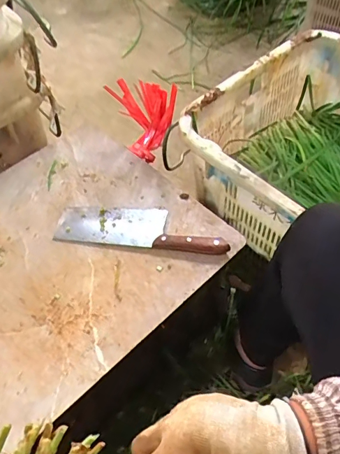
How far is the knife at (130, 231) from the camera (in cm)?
67.3
